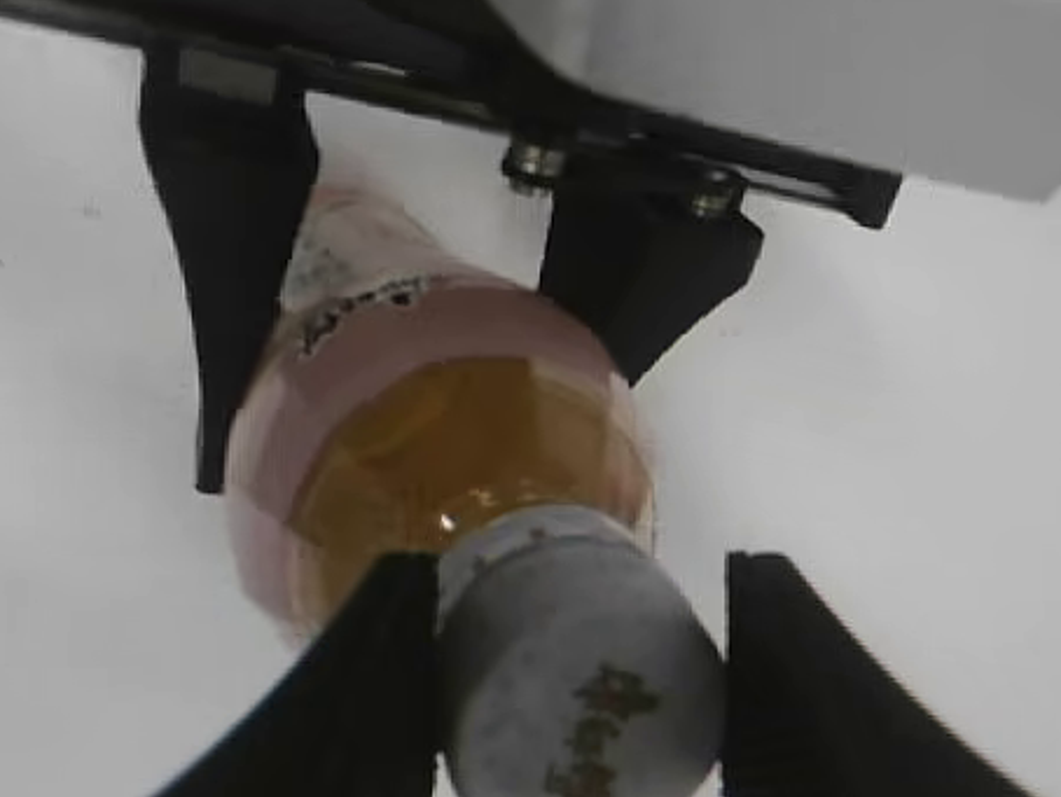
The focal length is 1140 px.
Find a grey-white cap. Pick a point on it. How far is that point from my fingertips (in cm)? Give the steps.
Where the fingertips would meet: pixel (585, 644), depth ≈ 12.1 cm
Grey-white cap: pixel (583, 681), depth ≈ 10.7 cm
Ahead = object depth - fingertip depth = 10.7 - 12.1 = -1.4 cm
Right of the fingertips ≈ 0.0 cm
Down from the fingertips ≈ 0.1 cm
Distance = √(ahead² + right² + down²) = √((-1.4)² + 0.0² + 0.1²) = 1.4 cm
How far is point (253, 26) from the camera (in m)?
0.143
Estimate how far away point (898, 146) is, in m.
0.109
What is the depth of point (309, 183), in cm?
15.8
